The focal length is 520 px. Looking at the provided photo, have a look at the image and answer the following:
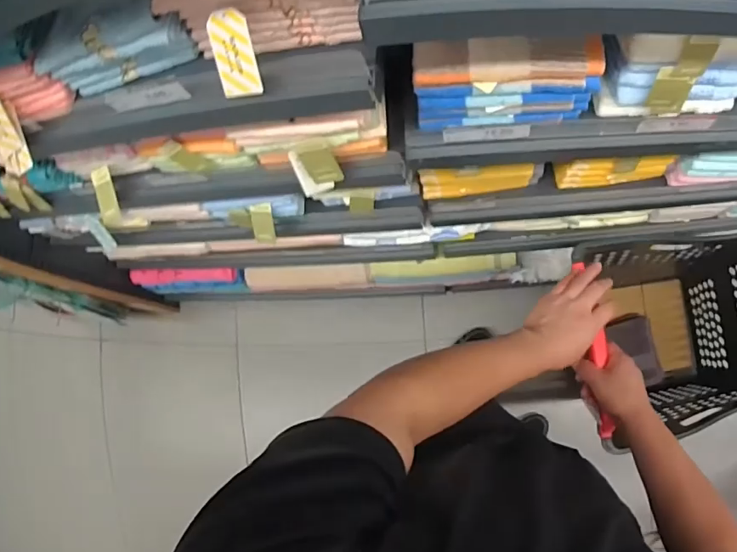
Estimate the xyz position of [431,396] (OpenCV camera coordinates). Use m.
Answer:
(0.052, 0.108, 0.460)

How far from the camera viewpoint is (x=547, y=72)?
0.47 m

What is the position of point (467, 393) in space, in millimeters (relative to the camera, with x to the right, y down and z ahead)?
(90, 114, 491)

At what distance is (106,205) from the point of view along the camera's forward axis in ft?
2.47

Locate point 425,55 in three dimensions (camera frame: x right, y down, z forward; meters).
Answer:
(0.048, -0.215, 0.481)

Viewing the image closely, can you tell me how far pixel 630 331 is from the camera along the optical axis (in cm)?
129.5

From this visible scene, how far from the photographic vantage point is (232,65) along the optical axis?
0.43 metres

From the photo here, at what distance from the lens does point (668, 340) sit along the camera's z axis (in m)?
1.39

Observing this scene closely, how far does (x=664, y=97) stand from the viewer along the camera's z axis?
494 mm

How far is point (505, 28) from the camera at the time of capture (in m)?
0.43

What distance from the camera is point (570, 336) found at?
0.58m

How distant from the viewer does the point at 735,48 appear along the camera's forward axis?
407mm
